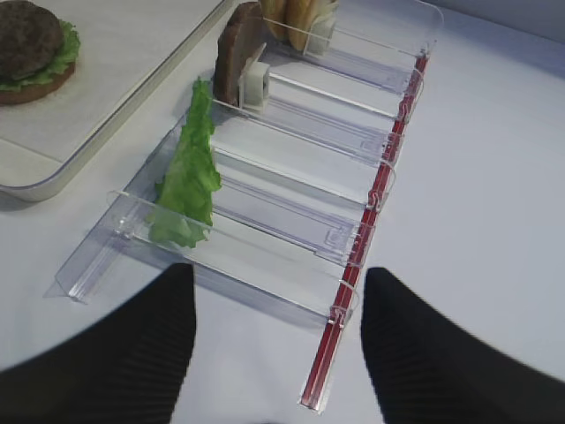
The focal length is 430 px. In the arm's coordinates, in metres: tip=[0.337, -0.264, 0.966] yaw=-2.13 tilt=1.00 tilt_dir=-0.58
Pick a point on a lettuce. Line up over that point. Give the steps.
Lettuce: pixel (189, 185)
Going straight down, the gripper lands at: (271, 404)
Gap right in the image: about -0.056 m
Gap up in the image: about 0.115 m
Image right, in the arm's axes = (cos(yaw), sin(yaw)) = (cos(-2.13), sin(-2.13)) = (-0.531, -0.848)
Image up, in the arm's axes = (-sin(yaw), cos(yaw)) = (0.848, -0.531)
Move = gap right * image right + gap up * image up = -0.056 * (-0.531, -0.848) + 0.115 * (0.848, -0.531) = (0.127, -0.014) m
Target = tip + move = (0.337, -0.264) + (0.127, -0.014) = (0.464, -0.278) m
Distance to move = sqrt(0.127^2 + (-0.014)^2) = 0.128 m
Lined up before moving (within 0.02 m)? 0.128 >= 0.02, so no
